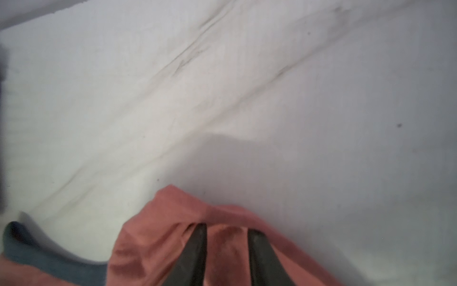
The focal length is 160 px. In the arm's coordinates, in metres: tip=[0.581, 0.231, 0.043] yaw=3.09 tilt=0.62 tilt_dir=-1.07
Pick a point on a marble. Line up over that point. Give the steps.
Marble: pixel (286, 107)
Going straight down, the gripper lands at: (230, 226)
Error right in the picture ~ 0.033 m
Error up in the picture ~ 0.070 m
Picture right, in the arm's axes = (cos(yaw), sin(yaw)) = (cos(3.09), sin(3.09)) = (-0.999, 0.052)
Picture up, in the arm's axes = (-sin(yaw), cos(yaw)) = (-0.052, -0.999)
Move = error right * picture right + error up * picture up = 0.033 * (-0.999, 0.052) + 0.070 * (-0.052, -0.999) = (-0.037, -0.068) m
New position = tip + move = (0.581, 0.231) + (-0.037, -0.068) = (0.544, 0.163) m
Length of the move = sqrt((-0.037)**2 + (-0.068)**2) = 0.077 m
Lined up before moving (within 0.02 m)? 0.077 >= 0.02, so no
